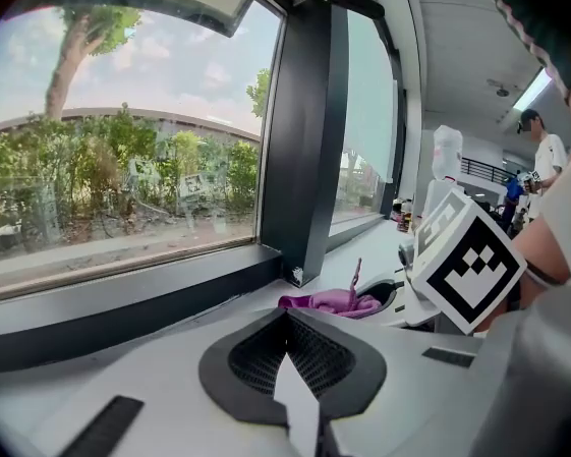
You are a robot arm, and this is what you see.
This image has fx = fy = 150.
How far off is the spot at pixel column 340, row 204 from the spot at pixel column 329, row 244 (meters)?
0.267 meters

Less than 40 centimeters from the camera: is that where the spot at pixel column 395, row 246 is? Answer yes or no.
no

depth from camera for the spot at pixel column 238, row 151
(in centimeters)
25.5 centimeters

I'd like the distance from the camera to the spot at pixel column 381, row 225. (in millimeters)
1068 millimeters

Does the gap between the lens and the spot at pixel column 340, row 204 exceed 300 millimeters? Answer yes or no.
yes

